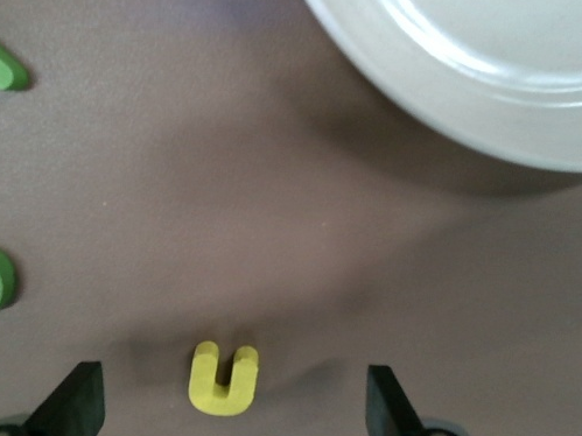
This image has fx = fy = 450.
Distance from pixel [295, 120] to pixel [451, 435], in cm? roughly 9.7 cm
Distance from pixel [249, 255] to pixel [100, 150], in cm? roughly 5.9 cm
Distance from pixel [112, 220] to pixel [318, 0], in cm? roughly 9.3 cm
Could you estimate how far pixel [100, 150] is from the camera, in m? roughly 0.142 m
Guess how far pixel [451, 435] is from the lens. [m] roughly 0.107 m
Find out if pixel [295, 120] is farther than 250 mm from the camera no
